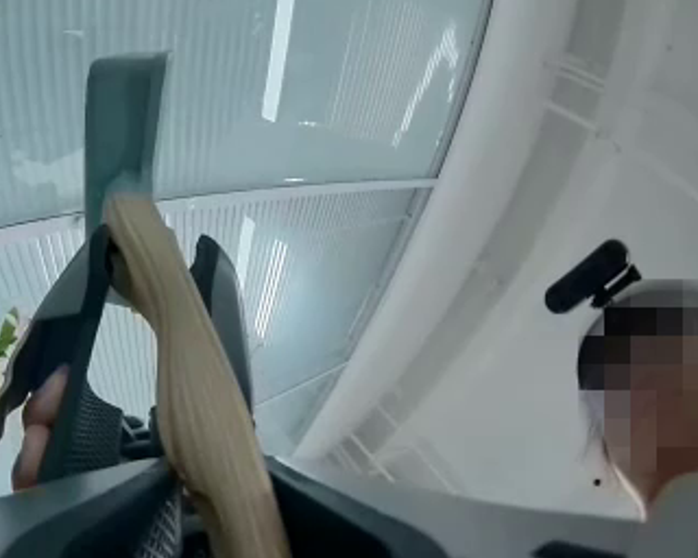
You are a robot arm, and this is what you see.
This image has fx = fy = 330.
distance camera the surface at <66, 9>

around 296 mm

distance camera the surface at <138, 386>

around 846 mm

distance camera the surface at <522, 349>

around 2366 mm

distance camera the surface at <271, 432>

around 1953 mm

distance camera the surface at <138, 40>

around 408 mm

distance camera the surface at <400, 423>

around 3157 mm

